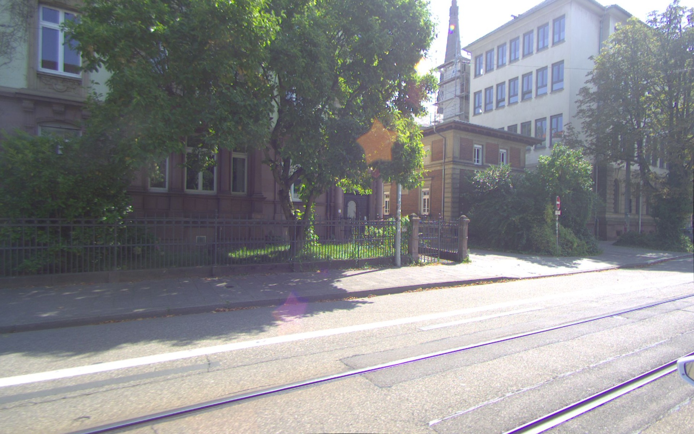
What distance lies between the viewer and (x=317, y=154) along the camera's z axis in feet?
30.9

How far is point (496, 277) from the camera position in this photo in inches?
419

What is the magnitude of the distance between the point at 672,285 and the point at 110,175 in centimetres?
1375

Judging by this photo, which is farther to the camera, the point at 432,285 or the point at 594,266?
the point at 594,266

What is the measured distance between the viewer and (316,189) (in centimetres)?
1163

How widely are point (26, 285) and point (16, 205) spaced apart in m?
1.57

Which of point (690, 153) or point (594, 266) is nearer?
point (594, 266)

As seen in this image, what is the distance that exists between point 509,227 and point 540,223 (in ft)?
4.80

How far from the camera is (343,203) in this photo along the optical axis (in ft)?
58.8

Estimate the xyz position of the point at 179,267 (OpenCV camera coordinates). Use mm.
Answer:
(-4153, 1129, 8688)

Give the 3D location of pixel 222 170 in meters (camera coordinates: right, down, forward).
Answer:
(-4.66, -1.73, 13.00)

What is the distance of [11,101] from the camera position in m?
11.5

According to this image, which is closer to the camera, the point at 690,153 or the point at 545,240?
the point at 545,240

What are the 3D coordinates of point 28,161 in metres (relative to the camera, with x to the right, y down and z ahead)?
(-6.27, -1.09, 6.93)

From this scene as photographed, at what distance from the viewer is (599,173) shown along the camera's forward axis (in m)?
31.2

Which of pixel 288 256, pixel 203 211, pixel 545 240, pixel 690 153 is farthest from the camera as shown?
pixel 690 153

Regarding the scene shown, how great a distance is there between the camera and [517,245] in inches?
711

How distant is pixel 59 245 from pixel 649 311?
11527mm

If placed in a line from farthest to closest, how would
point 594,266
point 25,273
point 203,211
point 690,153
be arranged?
point 690,153 → point 594,266 → point 203,211 → point 25,273

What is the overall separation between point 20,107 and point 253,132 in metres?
9.56

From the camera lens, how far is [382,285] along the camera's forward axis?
869cm

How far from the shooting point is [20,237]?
7.27 m

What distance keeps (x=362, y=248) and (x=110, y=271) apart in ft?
24.5
